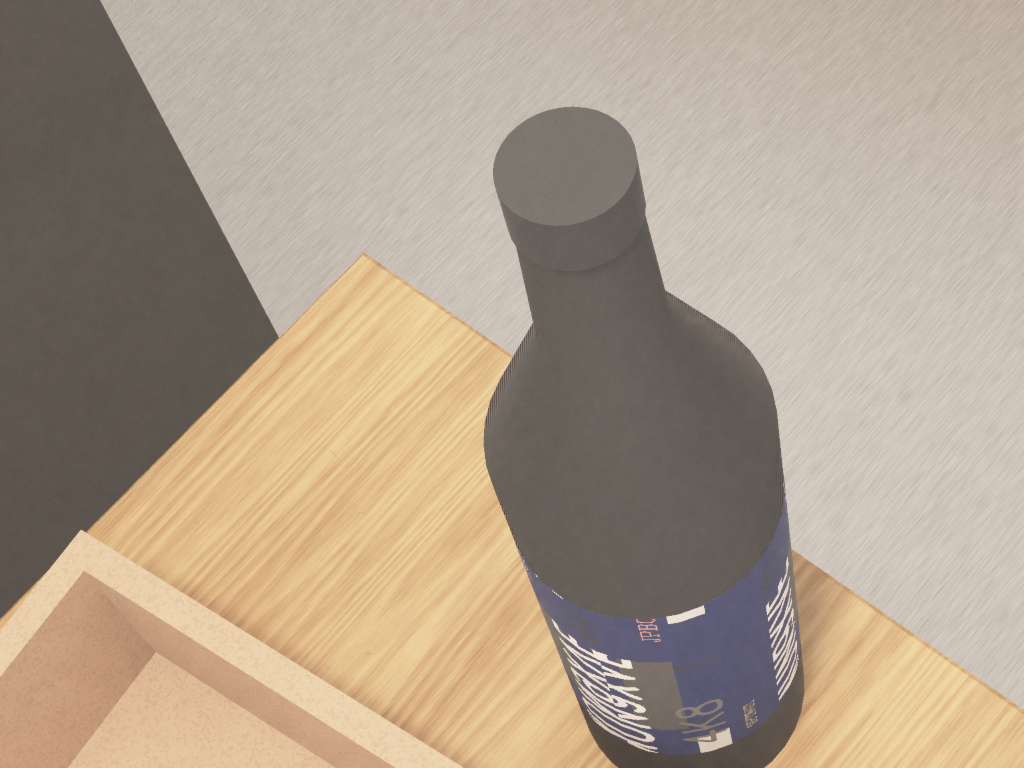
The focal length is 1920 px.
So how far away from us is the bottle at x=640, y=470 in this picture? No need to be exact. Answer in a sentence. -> Seen from the camera, the bottle at x=640, y=470 lies at a depth of 46 centimeters.
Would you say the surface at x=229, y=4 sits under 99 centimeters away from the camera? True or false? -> False
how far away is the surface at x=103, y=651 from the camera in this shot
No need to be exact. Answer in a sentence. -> From the lens, the surface at x=103, y=651 is about 66 centimeters away.
